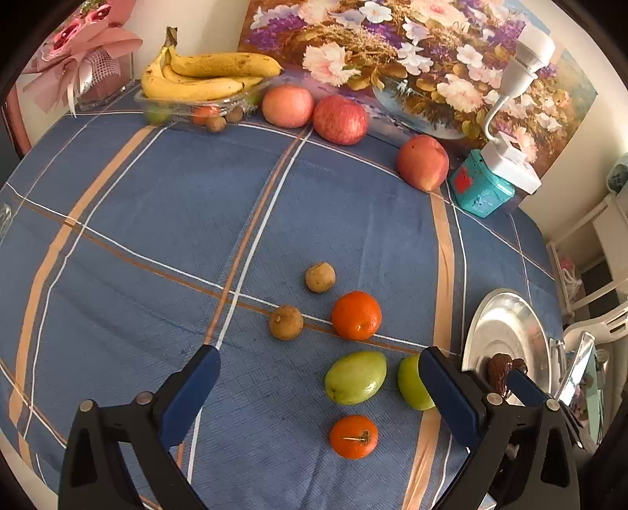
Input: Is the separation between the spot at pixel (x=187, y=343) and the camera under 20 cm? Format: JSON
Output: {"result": true}
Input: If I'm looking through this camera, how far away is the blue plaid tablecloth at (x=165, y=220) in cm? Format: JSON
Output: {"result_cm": 19.2}
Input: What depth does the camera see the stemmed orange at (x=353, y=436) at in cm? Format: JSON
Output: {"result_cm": 13.8}
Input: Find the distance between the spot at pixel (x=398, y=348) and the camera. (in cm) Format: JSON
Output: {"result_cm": 20.1}
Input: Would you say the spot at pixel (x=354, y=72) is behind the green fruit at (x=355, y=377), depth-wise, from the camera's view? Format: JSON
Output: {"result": true}
